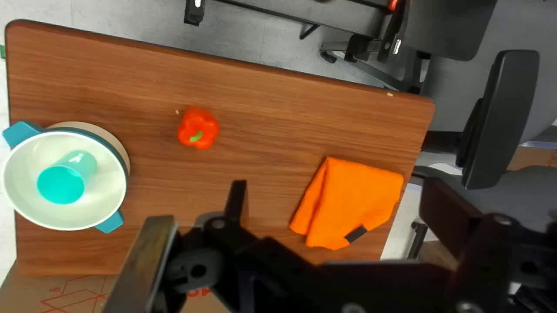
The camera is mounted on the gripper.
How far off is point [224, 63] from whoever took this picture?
approximately 16.3 inches
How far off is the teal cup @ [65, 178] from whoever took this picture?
approximately 13.8 inches
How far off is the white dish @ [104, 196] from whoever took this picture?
approximately 16.2 inches
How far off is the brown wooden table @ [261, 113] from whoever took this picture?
approximately 17.6 inches
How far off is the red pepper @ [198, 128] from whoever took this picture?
approximately 14.8 inches
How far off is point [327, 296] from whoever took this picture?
approximately 2.9 inches
